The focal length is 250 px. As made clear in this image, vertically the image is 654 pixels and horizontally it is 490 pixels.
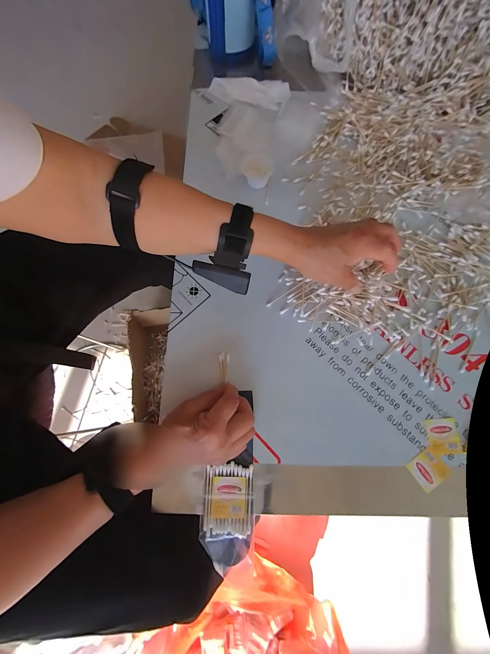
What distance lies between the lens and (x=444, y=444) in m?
0.332

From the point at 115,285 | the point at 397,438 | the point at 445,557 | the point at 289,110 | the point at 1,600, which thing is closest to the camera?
the point at 1,600

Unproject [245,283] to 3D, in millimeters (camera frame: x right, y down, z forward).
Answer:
(1, -53, 303)

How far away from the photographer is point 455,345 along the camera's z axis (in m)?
0.364

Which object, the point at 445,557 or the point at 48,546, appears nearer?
the point at 48,546

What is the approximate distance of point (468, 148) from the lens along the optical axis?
44.6 cm

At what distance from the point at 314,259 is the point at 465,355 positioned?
0.918 ft

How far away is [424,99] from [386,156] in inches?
5.28

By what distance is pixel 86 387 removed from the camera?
780 millimetres

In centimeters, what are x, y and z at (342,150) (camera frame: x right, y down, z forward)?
(17.6, -31.9, 45.6)

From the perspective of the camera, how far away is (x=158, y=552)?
0.290 metres

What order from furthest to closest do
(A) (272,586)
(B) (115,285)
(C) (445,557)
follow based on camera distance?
(C) (445,557), (A) (272,586), (B) (115,285)

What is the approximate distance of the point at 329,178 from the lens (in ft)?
1.447

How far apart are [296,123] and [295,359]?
1.408 ft

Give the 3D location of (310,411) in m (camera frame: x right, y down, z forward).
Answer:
(0.090, 0.117, 0.348)

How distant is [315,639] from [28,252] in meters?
0.924

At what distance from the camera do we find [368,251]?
0.897 ft

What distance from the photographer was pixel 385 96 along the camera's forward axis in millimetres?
474

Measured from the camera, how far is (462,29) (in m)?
0.419

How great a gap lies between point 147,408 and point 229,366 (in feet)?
1.428

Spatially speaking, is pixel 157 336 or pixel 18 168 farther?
pixel 157 336

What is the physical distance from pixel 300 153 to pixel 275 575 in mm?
921

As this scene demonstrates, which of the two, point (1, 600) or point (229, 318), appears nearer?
point (1, 600)
